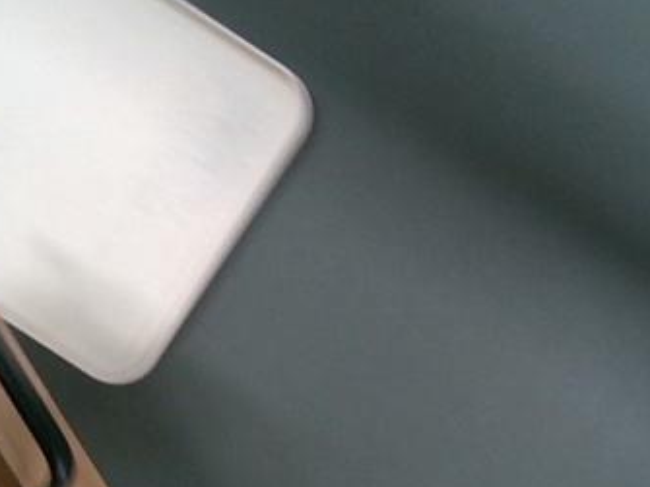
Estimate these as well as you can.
The spot at pixel (x=282, y=127) sits 22 inches from the camera.
The spot at pixel (x=150, y=371) sits 22 inches from the camera.
The spot at pixel (x=402, y=278) sits 22 inches from the camera.
The spot at pixel (x=268, y=311) sits 22 inches from the camera.
The spot at pixel (x=152, y=216) sits 22 inches from the camera.
The spot at pixel (x=433, y=315) sits 22 inches from the camera.
